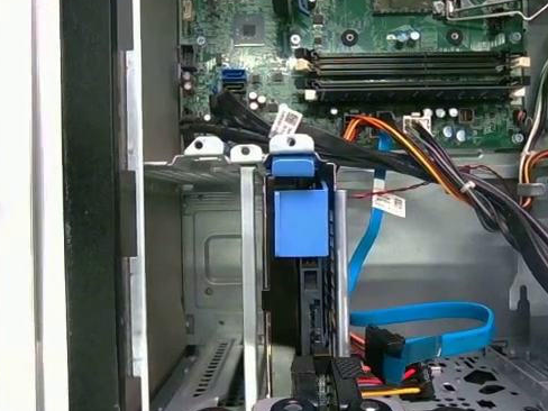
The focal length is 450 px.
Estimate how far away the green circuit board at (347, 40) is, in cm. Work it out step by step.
Physical span ≈ 24.6 cm
Opposite edges: (181, 40), (523, 40)
Span in the image = 523 − 181 = 342 px
Distance from the camera = focal length × physical span / span in the image = 450 × 24.6 / 342 = 32.4 cm
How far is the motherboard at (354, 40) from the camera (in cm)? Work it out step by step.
Physical span ≈ 24.6 cm
Opposite edges: (181, 40), (523, 40)
Span in the image = 523 − 181 = 342 px
Distance from the camera = focal length × physical span / span in the image = 450 × 24.6 / 342 = 32.4 cm
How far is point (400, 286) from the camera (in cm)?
33.7
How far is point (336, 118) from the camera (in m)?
0.32
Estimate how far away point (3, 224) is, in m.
0.34
